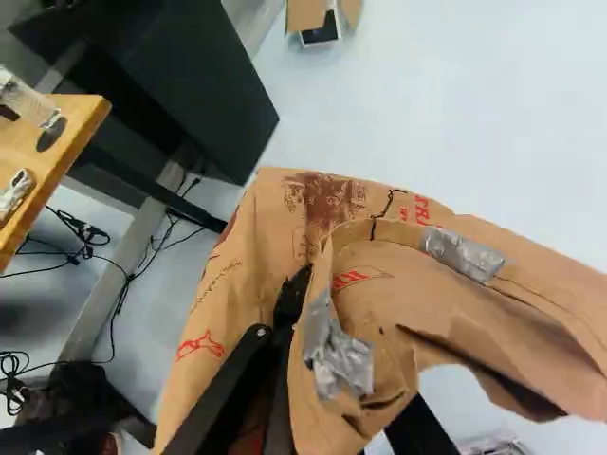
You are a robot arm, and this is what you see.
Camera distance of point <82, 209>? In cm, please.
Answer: 98.4 cm
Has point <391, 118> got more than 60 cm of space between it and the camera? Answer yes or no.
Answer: yes
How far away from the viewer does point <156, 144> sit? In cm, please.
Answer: 108.4 cm
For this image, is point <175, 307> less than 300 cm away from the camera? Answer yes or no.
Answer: yes
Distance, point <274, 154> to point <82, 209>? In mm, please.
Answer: 902 mm
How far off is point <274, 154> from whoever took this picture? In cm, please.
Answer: 121.0 cm
